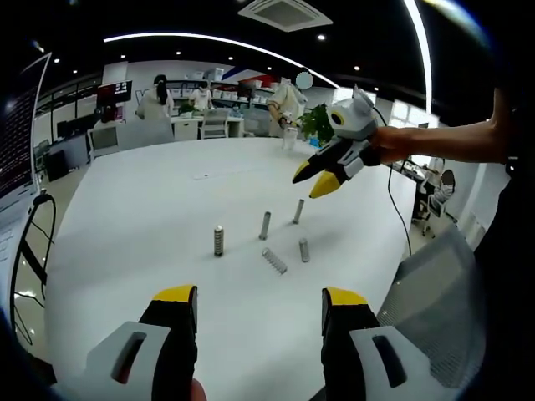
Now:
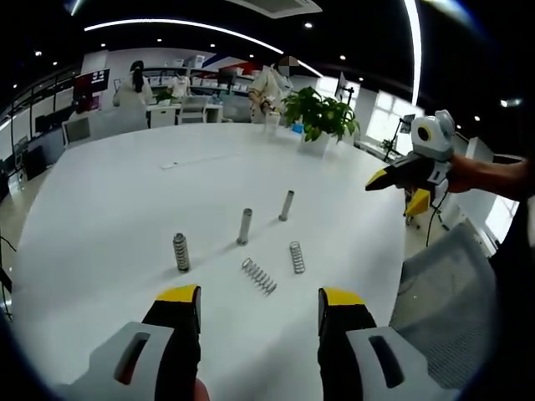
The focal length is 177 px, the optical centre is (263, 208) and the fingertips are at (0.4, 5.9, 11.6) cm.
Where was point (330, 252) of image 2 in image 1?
[337, 251]
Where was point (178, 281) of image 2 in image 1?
[213, 262]
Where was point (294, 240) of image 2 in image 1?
[303, 237]
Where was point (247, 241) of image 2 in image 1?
[266, 236]
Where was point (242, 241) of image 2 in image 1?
[263, 236]
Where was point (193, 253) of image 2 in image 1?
[224, 244]
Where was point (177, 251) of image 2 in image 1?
[216, 239]
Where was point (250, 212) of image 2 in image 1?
[269, 215]
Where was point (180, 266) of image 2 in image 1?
[216, 252]
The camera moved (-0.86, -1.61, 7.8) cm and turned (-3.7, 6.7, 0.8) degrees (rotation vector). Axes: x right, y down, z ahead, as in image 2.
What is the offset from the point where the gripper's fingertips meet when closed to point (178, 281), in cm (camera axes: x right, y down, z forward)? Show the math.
Match in image 1: (213, 262)
Lens distortion: too large to triangulate
Estimated depth ≈ 18.3 cm
Right of the camera ≈ -10.2 cm
Down from the camera ≈ 8.7 cm
Offset = (right, down, depth) - fingertips = (-10.2, 8.7, 18.3) - (0.4, 5.9, 11.6) = (-10.6, 2.8, 6.7) cm
Between the fingers? no
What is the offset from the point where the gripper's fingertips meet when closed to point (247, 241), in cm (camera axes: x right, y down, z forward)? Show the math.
Match in image 1: (266, 236)
Lens distortion: small
With the camera's turn undone = (266, 236) rotated by (3.7, -6.7, -0.8) degrees = (246, 225)
Parallax in y = 225 - 241 = -16 px
Pixels from centre = 225 - 208 = 17 px
Depth = (focal length * move down - pixels from centre * move ahead) / parallax = (177 * (-1.61) - 17 * 7.8) / (-16) = (-284.97 - 132.6) / (-16) = -417.57 / (-16) = 26.1 cm
Right of the camera ≈ -2.5 cm
Down from the camera ≈ 4.8 cm
Offset = (right, down, depth) - fingertips = (-2.5, 4.8, 26.1) - (0.4, 5.9, 11.6) = (-2.9, -1.1, 14.5) cm
Between the fingers? no
